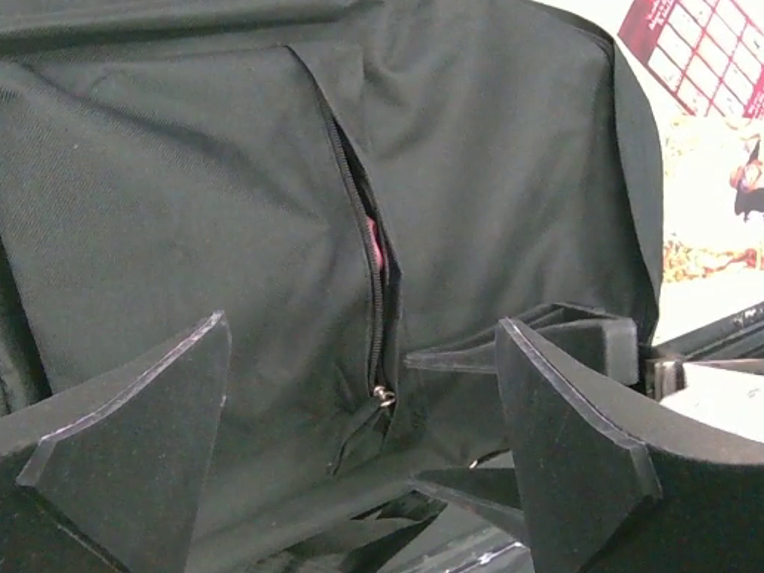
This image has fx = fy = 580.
- fingertip-to-bag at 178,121 lateral offset: 89 mm left
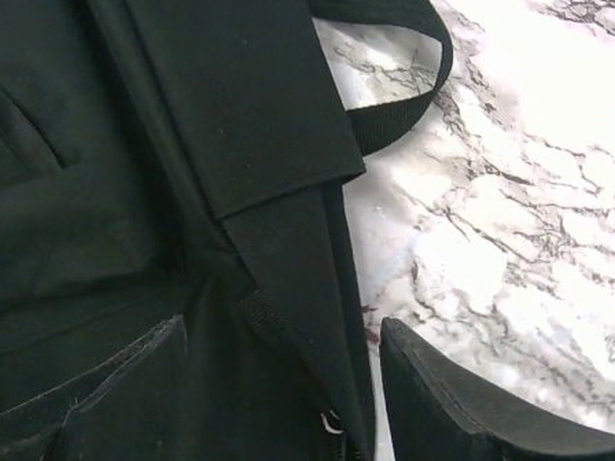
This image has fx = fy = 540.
- fingertip-to-bag at 115,390 lateral offset: 27 mm left
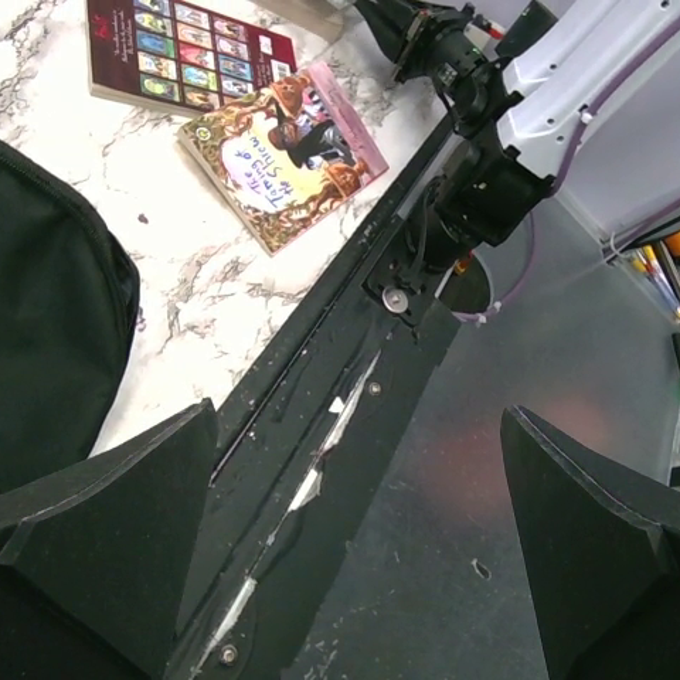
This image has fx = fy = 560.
- fingertip-to-bag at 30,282 lateral offset: 197 mm left
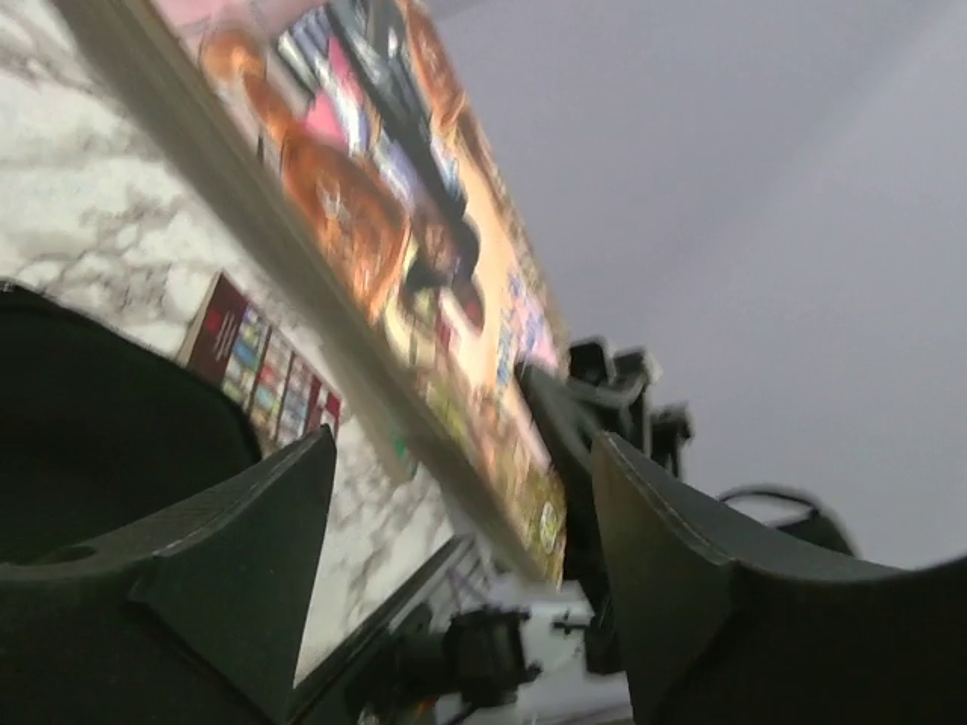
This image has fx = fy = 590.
- fingertip-to-book at 321,120 lateral offset: 28 mm left
